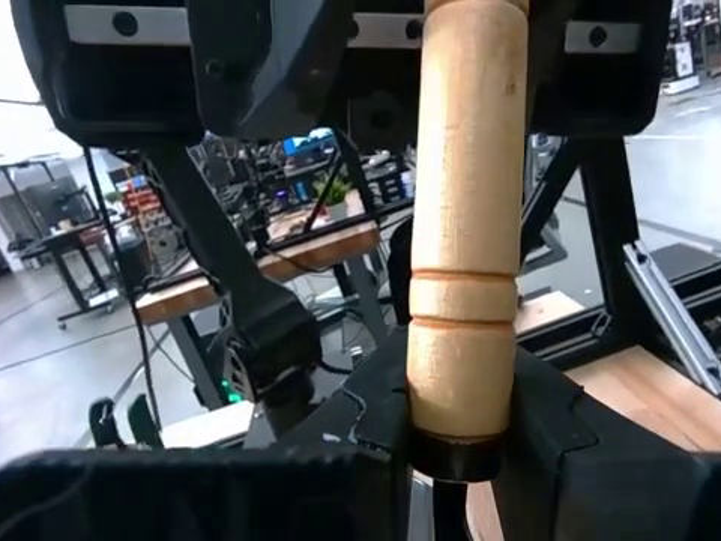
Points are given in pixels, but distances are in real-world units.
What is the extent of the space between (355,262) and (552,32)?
4.986 feet

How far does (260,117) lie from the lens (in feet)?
0.42

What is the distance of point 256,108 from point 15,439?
12.022ft

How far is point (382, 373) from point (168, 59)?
0.13 m

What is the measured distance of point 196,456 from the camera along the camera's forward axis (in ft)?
0.12

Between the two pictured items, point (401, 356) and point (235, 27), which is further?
point (235, 27)

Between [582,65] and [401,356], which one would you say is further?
[582,65]

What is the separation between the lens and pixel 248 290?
1.510 feet

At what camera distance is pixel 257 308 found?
457mm

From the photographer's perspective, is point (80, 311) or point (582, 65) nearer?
point (582, 65)

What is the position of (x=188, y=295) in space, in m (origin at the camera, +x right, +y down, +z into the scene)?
(-0.502, 0.074, 1.488)

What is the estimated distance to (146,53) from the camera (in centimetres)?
15.3

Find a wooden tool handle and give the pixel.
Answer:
(463,226)

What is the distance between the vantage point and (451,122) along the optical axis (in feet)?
0.24

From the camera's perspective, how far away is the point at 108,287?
5401mm

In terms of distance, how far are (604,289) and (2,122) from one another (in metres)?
5.61

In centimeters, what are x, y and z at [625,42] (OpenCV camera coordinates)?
(8.8, -7.6, 15.3)

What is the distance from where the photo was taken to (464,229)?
7.4 centimetres
